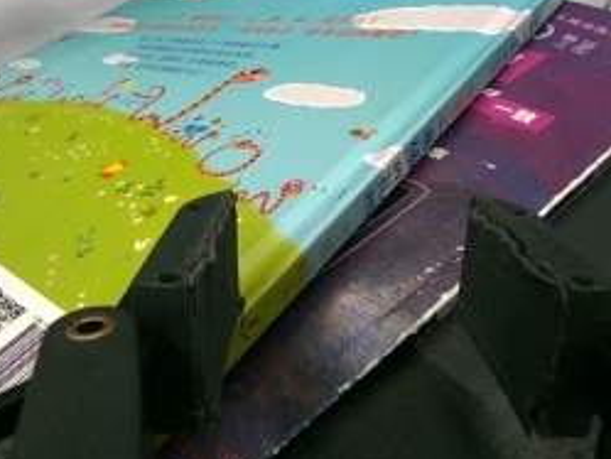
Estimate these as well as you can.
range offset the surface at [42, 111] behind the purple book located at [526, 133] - 5 centimetres.
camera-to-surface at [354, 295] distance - 13 centimetres.
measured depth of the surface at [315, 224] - 11 centimetres.
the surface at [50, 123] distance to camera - 20 centimetres.
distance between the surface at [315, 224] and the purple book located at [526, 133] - 8 centimetres.
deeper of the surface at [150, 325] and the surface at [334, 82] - The surface at [334, 82].
